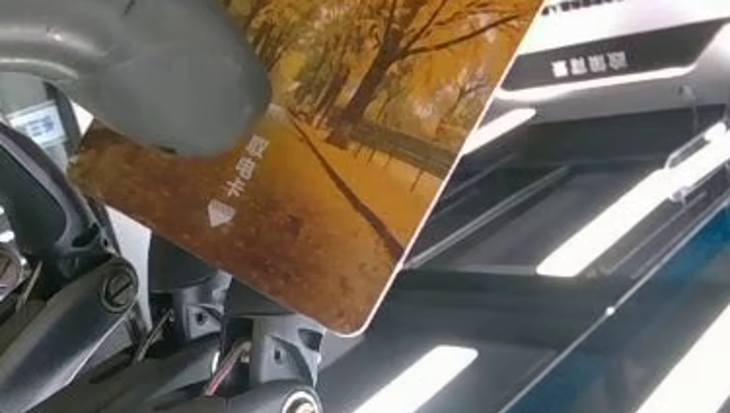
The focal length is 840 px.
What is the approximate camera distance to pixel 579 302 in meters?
3.778

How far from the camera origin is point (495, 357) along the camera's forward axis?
3480 mm

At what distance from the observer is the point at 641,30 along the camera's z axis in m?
6.377

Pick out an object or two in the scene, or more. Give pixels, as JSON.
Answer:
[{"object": "room key", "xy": [380, 55]}]

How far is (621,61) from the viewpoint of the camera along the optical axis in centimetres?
645.8

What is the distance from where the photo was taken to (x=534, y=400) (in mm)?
2816

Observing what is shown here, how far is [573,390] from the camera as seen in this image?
2.987 meters

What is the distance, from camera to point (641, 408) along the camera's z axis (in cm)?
274.5

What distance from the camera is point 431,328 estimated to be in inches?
155.17
